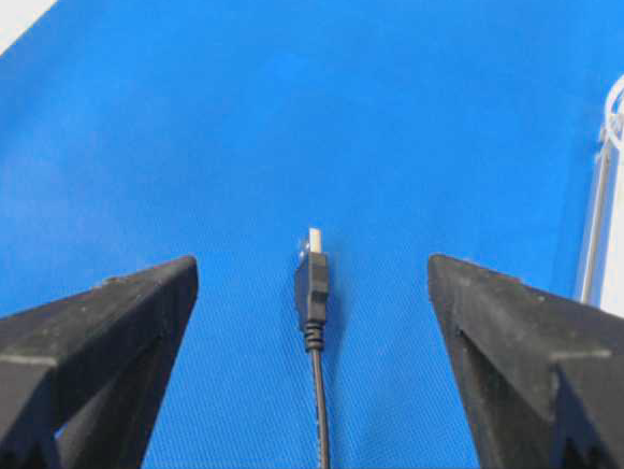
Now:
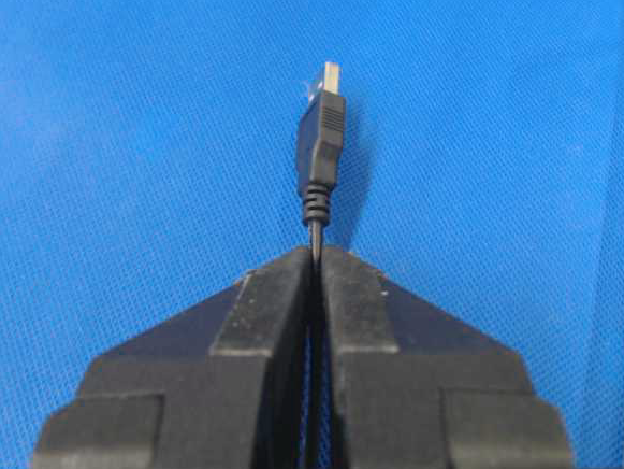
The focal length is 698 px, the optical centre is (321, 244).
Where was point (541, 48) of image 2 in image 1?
[497, 228]
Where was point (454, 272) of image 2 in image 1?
[413, 400]
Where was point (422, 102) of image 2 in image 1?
[401, 264]
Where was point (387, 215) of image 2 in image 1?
[366, 351]
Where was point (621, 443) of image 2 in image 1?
out of view
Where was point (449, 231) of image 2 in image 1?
[412, 367]
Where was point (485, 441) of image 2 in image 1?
on the gripper
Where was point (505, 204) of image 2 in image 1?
hidden
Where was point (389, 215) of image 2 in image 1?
[367, 351]
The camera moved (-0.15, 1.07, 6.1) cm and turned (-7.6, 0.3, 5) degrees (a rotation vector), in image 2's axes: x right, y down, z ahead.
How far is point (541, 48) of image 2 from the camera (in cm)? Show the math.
Match in image 1: (497, 228)
Lens distortion: small
Corrected for the turn = (497, 228) rotated by (7.6, -0.3, -5) degrees = (489, 119)
Shift in y = 119 - 48 = 71 px
Pixels from centre = 119 - 244 = -125 px
Depth = (focal length * move down - pixels from centre * move ahead) / shift = (698 * 1.07 - (-125) * 6.1) / 71 = (746.86 - (-762.5)) / 71 = 1509.36 / 71 = 21.3 cm
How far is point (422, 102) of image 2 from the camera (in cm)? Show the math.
Match in image 1: (401, 264)
Lens distortion: small
Corrected for the turn = (401, 264) rotated by (7.6, -0.3, -5) degrees = (395, 164)
Shift in y = 164 - 102 = 62 px
Pixels from centre = 164 - 244 = -80 px
Depth = (focal length * move down - pixels from centre * move ahead) / shift = (698 * 1.07 - (-80) * 6.1) / 62 = (746.86 - (-488)) / 62 = 1234.86 / 62 = 19.9 cm
